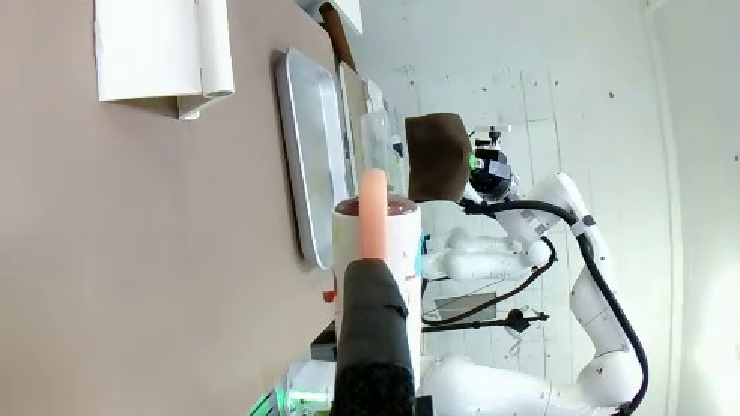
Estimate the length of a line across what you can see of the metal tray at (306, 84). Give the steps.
Real size ≈ 38.2 cm
Opposite edges: (301, 53), (332, 265)
Size in the image = √((332 - 301)² + (265 - 53)²) = 214 px
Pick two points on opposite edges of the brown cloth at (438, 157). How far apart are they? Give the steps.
Real size ≈ 10.4 cm
Opposite edges: (409, 159), (468, 156)
Size in the image = √((468 - 409)² + (159 - 156)²) = 59 px
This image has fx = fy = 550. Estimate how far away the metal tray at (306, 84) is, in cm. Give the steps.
Distance from the camera = focal length · real size / size in the image = 550 · 38.2 / 214 = 98.2 cm
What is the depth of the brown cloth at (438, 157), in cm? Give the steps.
Distance from the camera = focal length · real size / size in the image = 550 · 10.4 / 59 = 96.9 cm
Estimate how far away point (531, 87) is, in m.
3.482
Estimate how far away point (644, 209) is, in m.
3.376
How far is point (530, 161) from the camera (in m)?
3.581
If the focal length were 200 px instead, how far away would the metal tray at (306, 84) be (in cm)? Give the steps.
Distance from the camera = focal length · real size / size in the image = 200 · 38.2 / 214 = 35.7 cm
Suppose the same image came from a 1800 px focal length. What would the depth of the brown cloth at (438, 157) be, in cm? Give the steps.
Distance from the camera = focal length · real size / size in the image = 1800 · 10.4 / 59 = 317.3 cm
